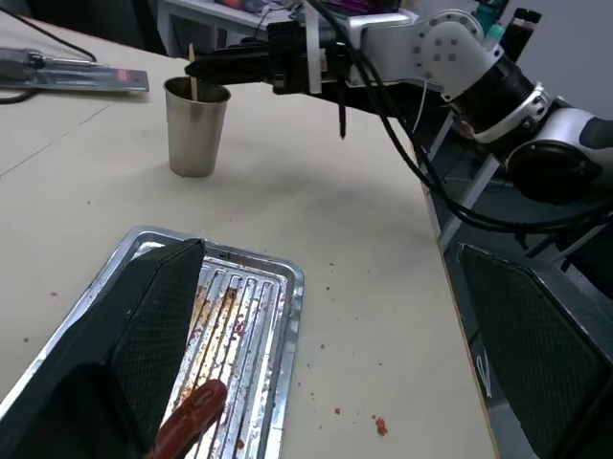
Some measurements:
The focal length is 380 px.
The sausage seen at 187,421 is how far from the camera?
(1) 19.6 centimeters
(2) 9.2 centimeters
1
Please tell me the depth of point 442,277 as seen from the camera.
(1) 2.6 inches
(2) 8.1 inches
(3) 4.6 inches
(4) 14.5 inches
4
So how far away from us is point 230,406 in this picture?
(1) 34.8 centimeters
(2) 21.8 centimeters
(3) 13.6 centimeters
2
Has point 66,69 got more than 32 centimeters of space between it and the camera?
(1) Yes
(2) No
1
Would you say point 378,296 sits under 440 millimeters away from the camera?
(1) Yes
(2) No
1
